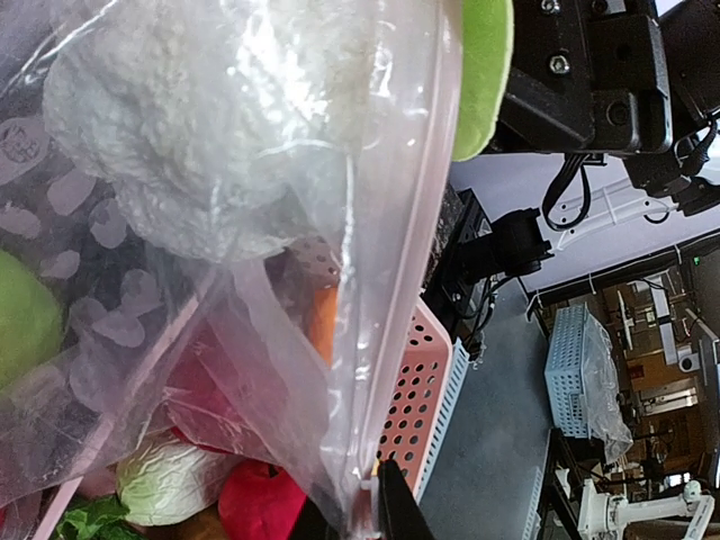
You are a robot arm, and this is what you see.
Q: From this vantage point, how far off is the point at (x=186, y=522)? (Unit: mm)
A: Depth: 173 millimetres.
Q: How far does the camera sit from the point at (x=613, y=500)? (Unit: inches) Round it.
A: 28 inches.
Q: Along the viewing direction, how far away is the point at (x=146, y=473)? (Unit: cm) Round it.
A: 16 centimetres, roughly.
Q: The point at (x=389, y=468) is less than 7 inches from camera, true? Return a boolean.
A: true
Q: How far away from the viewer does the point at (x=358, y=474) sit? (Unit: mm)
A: It's roughly 75 millimetres from the lens.
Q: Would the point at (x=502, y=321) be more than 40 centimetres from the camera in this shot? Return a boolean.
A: true
